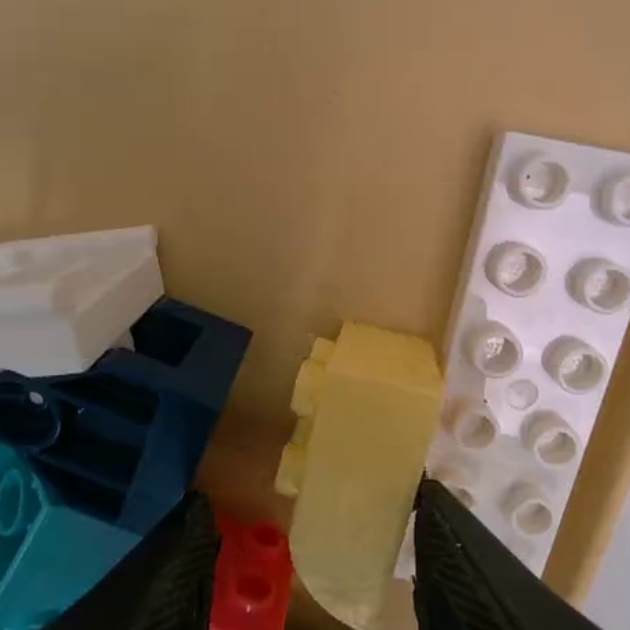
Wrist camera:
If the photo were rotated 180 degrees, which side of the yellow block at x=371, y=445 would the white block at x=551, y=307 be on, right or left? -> left
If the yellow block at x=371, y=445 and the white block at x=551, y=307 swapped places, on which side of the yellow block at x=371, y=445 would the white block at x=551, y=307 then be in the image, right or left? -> left
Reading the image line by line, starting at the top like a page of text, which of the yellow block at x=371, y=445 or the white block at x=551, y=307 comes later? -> the yellow block
